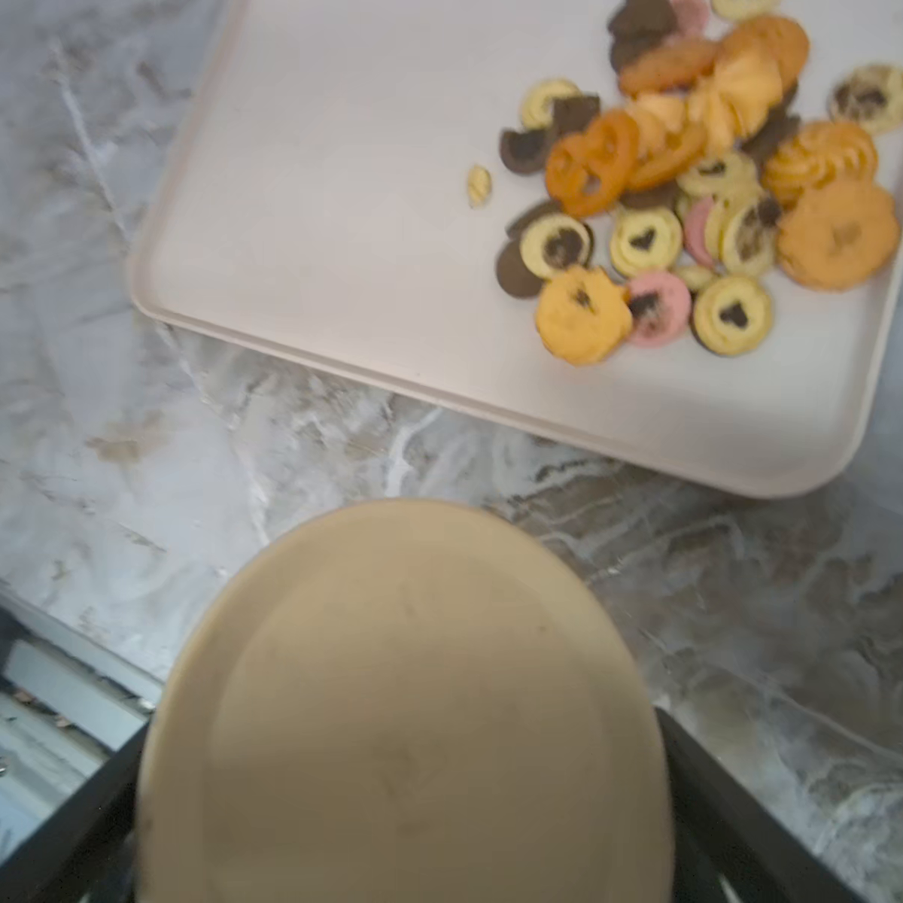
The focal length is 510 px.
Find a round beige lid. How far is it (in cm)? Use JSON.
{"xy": [407, 738], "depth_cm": 8.2}
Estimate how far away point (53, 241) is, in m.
0.356
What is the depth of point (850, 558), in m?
0.195
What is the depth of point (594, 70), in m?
0.258
